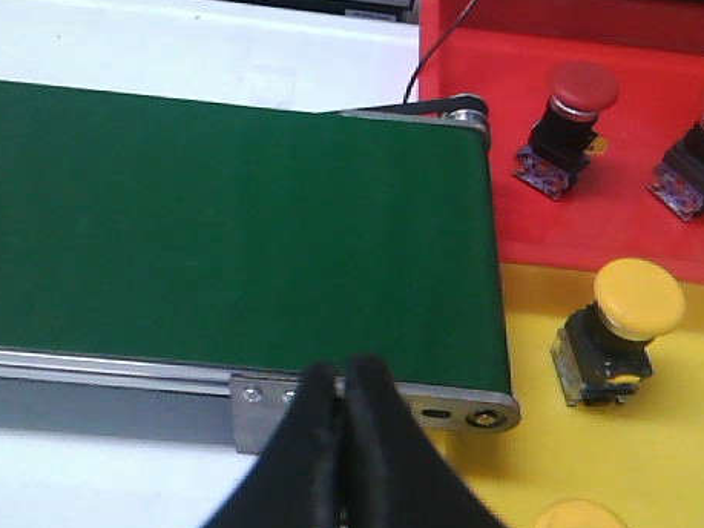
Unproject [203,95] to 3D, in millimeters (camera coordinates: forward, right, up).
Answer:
(486, -97, 110)

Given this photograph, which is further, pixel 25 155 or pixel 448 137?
pixel 448 137

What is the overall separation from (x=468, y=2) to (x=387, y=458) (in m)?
0.488

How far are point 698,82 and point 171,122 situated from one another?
375mm

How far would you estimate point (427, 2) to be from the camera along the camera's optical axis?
51.4cm

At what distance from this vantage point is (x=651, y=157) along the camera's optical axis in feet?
1.579

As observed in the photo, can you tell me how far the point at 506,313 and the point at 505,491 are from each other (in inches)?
3.71

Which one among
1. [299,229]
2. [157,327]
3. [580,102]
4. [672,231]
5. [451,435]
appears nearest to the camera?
[157,327]

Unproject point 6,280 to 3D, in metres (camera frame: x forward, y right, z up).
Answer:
(0.307, -0.140, -0.006)

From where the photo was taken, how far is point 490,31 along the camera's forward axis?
545mm

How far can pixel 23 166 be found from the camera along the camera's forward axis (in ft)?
1.126

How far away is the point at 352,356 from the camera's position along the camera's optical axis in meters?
0.302

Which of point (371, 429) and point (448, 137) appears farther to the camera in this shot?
point (448, 137)

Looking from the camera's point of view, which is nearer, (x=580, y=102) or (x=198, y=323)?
(x=198, y=323)

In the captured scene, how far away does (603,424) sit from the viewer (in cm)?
36.8

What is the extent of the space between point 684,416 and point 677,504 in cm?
4.5

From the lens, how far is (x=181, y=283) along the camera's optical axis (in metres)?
0.314

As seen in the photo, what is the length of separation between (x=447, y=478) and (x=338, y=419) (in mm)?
18

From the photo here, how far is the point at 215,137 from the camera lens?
0.365 meters

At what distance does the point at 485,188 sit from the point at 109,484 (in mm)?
216

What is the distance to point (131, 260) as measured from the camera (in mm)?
319

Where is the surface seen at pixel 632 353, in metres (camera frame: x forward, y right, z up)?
(0.340, 0.123, -0.039)

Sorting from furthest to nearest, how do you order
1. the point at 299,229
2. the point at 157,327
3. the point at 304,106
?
the point at 304,106 → the point at 299,229 → the point at 157,327
